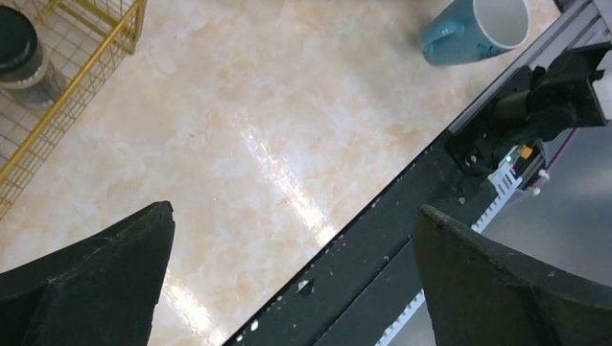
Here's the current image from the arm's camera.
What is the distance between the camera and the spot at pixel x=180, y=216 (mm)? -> 392
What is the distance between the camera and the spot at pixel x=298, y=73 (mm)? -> 457
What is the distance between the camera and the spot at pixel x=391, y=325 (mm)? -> 470
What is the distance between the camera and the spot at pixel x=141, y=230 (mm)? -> 118
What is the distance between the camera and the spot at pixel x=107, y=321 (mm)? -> 97
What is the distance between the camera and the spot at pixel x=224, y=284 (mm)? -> 404
